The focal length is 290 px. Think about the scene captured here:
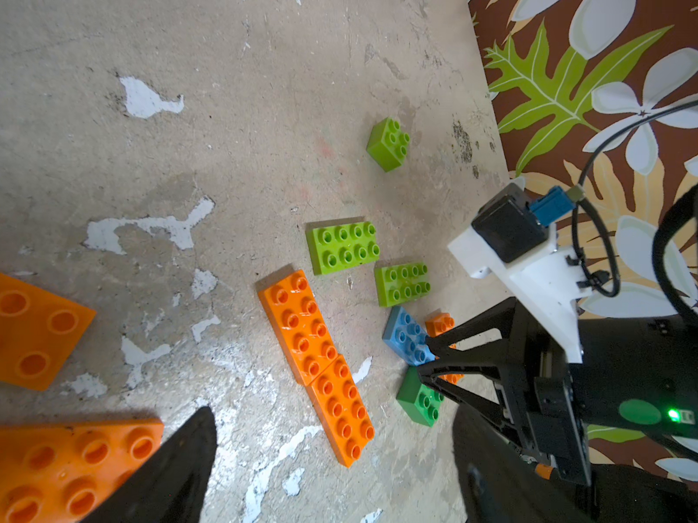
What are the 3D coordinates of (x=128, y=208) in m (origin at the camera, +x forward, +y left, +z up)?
(0.142, 0.111, 0.025)

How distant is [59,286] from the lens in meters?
0.121

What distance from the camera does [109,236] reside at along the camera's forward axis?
0.443 feet

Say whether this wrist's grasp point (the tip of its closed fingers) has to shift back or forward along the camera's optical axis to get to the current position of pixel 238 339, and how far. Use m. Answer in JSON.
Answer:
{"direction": "forward", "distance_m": 0.075}

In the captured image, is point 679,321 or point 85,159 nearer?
point 85,159

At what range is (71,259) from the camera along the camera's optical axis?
0.125 m

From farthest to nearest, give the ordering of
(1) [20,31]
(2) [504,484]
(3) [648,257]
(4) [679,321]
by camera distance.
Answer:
1. (3) [648,257]
2. (4) [679,321]
3. (1) [20,31]
4. (2) [504,484]

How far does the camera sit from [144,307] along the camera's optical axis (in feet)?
0.462

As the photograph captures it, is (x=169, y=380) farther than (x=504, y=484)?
Yes

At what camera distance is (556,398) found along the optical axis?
0.502 ft

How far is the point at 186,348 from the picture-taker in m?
0.151

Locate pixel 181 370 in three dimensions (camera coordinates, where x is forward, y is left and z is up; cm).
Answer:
(14.9, 8.7, -5.3)

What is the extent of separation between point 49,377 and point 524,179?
678mm

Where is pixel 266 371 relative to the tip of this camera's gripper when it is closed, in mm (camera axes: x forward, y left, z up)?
(84, 47, -15)

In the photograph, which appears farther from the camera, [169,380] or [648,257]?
[648,257]

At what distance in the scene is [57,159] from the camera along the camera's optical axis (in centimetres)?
12.6

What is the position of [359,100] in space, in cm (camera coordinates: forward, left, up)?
(27.6, -0.9, 14.3)

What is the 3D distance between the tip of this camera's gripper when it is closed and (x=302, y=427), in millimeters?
113

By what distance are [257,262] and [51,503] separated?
127mm

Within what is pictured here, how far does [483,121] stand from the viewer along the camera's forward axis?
0.482 metres

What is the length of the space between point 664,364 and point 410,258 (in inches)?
7.08

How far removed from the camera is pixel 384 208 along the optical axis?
0.919ft

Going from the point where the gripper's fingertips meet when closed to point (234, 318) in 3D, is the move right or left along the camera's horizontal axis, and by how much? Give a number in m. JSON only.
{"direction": "left", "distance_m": 0.064}

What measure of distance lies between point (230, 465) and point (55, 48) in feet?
0.699

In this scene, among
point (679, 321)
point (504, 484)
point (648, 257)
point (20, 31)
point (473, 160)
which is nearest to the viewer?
point (504, 484)

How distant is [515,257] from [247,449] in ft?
0.603

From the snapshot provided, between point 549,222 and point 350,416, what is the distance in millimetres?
168
